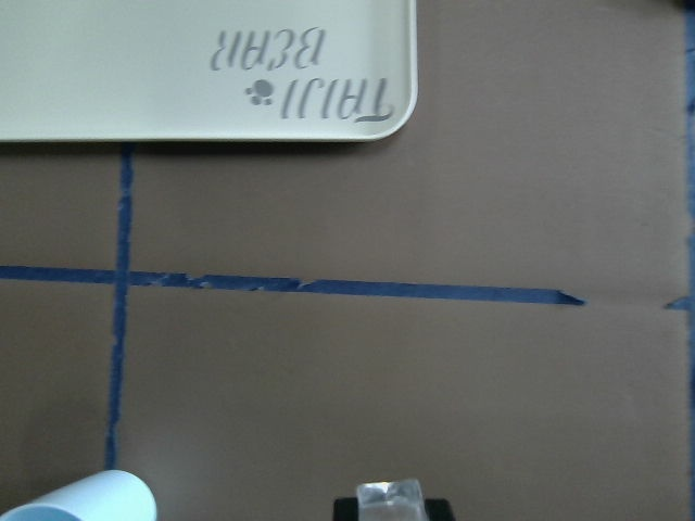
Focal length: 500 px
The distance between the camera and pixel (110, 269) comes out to 35.9 cm.
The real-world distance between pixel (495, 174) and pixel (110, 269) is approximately 28.1 cm.
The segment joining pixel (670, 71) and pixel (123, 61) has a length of 39.0 cm.
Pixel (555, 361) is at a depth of 34.1 cm.
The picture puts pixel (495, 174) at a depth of 35.0 cm.
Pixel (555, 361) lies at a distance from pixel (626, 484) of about 9.3 cm.
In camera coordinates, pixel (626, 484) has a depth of 33.4 cm.
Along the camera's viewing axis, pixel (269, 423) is 34.8 cm out.
